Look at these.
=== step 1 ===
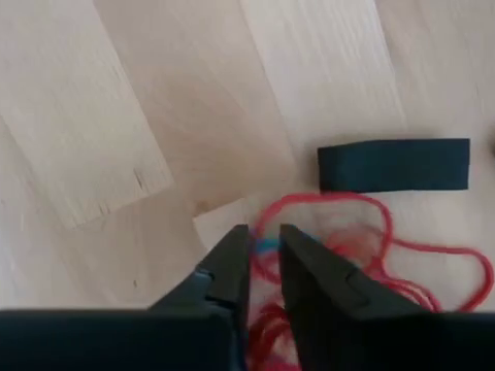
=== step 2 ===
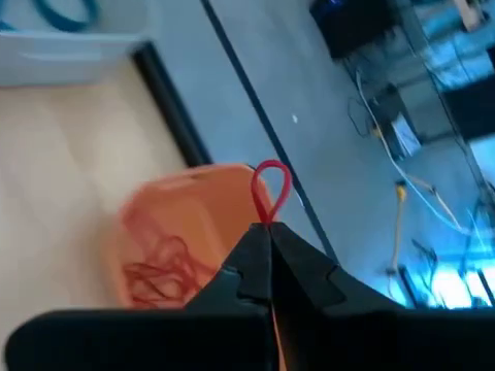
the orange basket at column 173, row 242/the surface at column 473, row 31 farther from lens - the surface at column 473, row 31
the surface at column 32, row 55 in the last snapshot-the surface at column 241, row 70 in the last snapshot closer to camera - the surface at column 32, row 55 in the last snapshot
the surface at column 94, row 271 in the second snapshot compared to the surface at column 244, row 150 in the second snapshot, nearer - the surface at column 94, row 271 in the second snapshot
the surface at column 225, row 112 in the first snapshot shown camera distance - 128 mm
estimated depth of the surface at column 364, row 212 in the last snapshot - 2354 mm
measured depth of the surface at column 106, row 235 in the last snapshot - 275 mm
